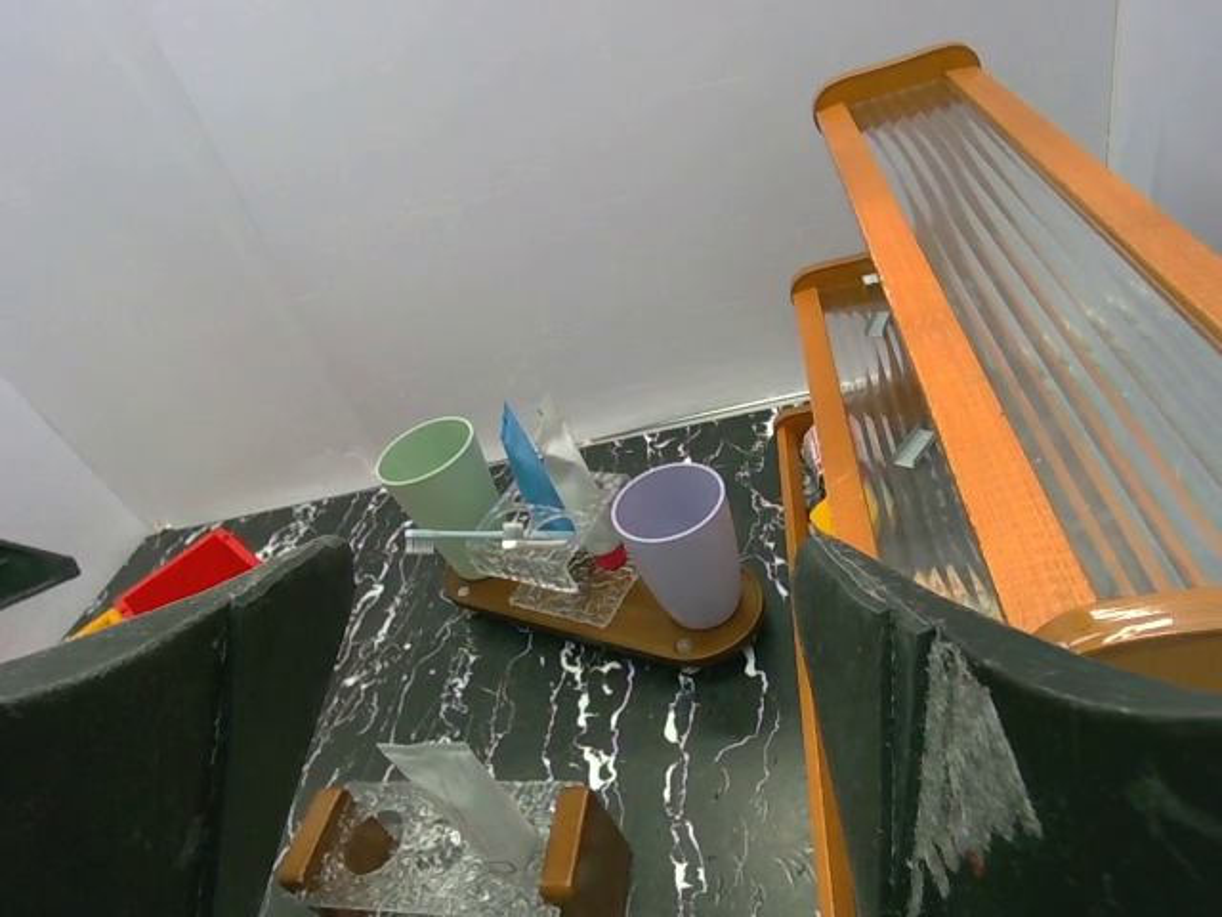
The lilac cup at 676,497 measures 0.070 metres across.
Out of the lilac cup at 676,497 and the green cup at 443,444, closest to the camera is the lilac cup.
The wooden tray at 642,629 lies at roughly 0.563 metres from the camera.
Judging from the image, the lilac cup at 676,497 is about 0.117 metres long.
